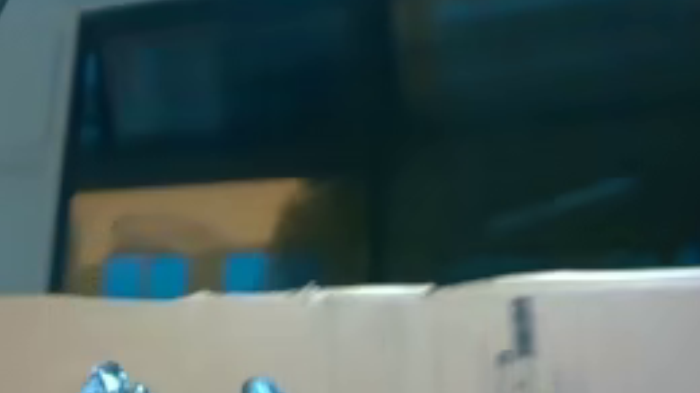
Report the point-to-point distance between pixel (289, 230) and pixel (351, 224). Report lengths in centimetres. 23 cm
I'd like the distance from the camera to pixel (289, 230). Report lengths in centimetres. 324 cm
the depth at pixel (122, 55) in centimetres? 362 cm
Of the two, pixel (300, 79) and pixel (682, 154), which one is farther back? Pixel (300, 79)
